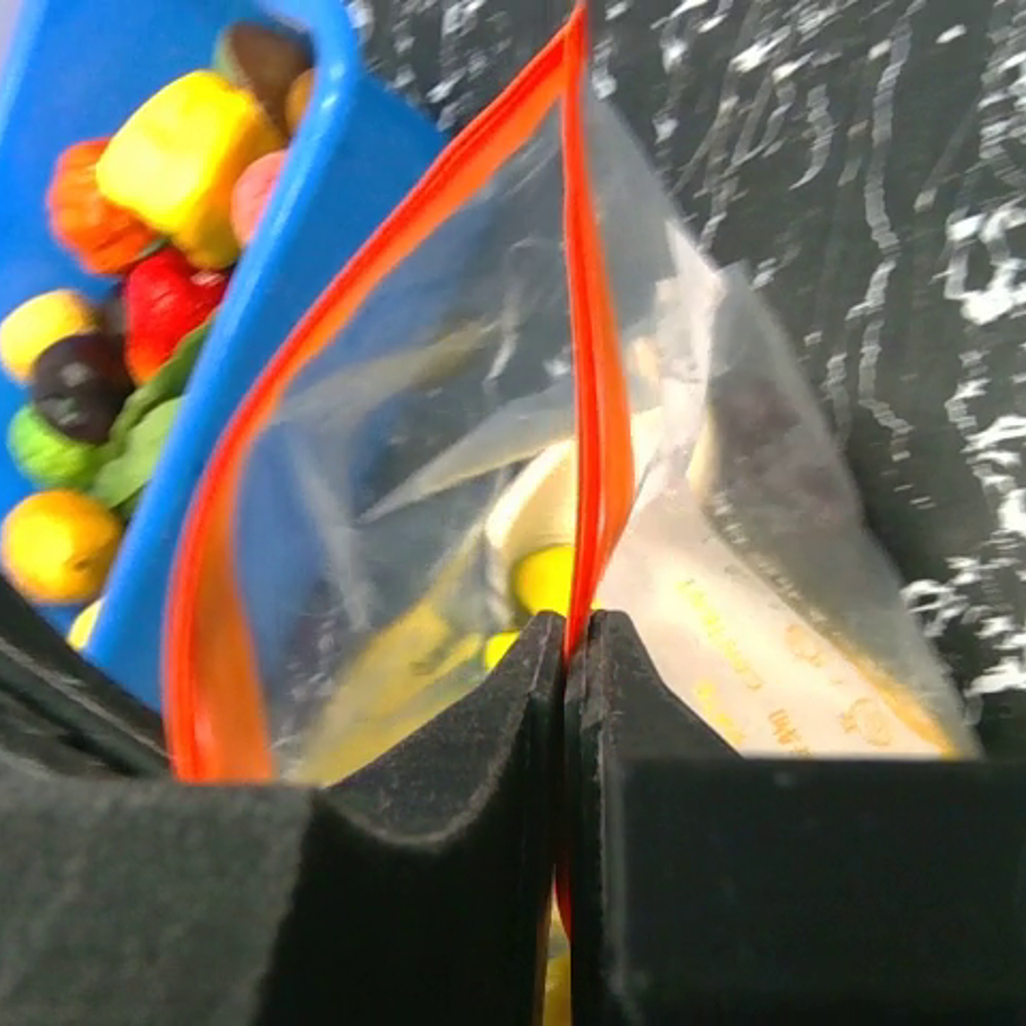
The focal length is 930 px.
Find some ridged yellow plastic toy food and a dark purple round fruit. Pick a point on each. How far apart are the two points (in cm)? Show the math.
Ridged yellow plastic toy food: pixel (197, 133), depth ≈ 46.4 cm
Dark purple round fruit: pixel (84, 385), depth ≈ 51.4 cm
Gap across the image ≈ 14.8 cm
Depth gap = 51.4 − 46.4 = 5.0 cm
Distance = √(gap across the image² + depth gap²) = √(14.8² + 5.0²) = 15.6 cm
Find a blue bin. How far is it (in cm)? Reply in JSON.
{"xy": [103, 52], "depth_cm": 52.3}
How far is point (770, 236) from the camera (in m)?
0.371
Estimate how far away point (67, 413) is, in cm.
51.7
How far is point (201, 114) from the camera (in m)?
0.467
